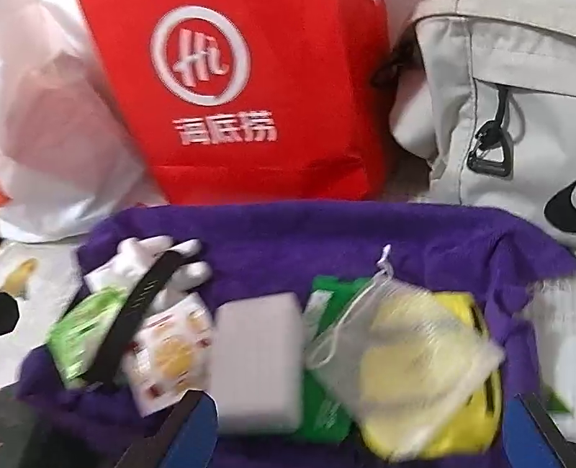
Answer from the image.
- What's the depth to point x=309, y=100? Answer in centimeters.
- 31.4 centimeters
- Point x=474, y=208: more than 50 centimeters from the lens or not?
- no
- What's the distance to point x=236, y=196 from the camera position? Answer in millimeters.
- 406 millimeters
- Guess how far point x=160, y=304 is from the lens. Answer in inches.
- 12.1 inches
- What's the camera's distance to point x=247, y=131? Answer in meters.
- 0.352 meters
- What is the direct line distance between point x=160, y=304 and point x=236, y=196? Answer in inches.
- 5.4 inches
